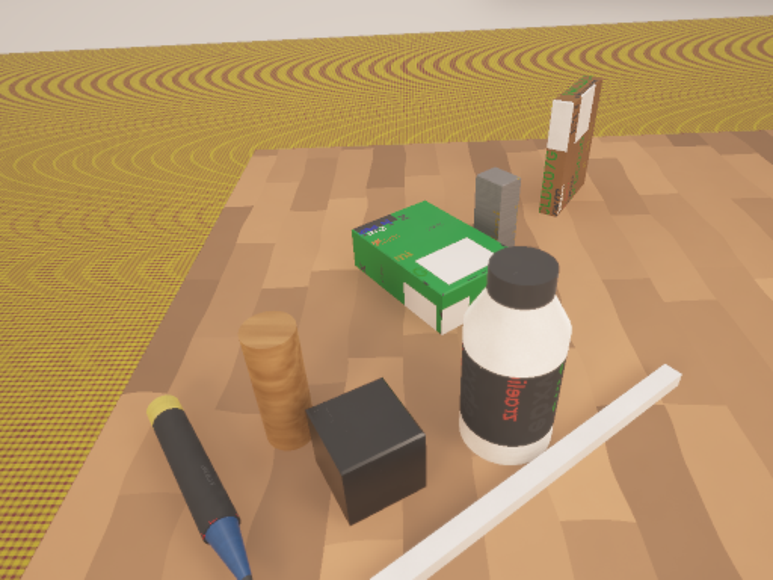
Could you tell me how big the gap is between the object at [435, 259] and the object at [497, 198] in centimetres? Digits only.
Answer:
2
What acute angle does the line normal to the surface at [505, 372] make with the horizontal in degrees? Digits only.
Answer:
1
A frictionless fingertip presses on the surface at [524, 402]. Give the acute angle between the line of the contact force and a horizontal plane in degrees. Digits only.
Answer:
0
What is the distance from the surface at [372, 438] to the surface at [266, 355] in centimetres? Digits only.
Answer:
6
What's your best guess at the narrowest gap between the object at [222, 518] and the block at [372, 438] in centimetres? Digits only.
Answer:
4
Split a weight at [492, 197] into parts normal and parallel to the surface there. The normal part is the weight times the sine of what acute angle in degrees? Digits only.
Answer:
0
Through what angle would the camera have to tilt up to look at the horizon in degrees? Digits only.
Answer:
37
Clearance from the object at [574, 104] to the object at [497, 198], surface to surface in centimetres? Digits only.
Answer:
6
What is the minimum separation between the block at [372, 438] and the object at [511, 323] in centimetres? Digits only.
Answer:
3
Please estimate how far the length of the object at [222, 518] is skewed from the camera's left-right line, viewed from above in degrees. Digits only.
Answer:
55
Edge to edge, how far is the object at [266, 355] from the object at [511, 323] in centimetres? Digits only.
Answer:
8
